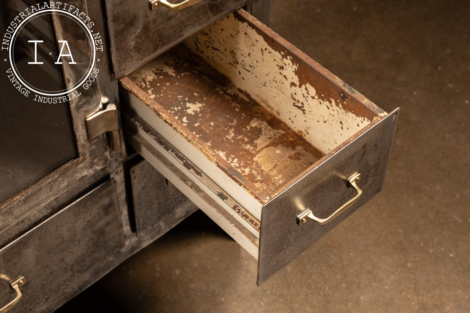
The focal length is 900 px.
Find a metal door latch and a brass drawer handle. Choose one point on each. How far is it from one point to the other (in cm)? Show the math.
Metal door latch: pixel (105, 126), depth ≈ 129.1 cm
Brass drawer handle: pixel (339, 210), depth ≈ 126.0 cm
Offset across the image ≈ 35.1 cm
Depth offset = 129.1 - 126.0 = 3.1 cm
Straight-line distance = sqrt(offset across the image^2 + depth offset^2) = sqrt(35.1^2 + 3.1^2) = 35.2 cm
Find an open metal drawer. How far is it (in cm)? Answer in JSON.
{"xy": [258, 136], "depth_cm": 143.3}
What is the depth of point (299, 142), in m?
1.433
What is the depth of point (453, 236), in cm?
170.0
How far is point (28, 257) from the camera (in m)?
1.349
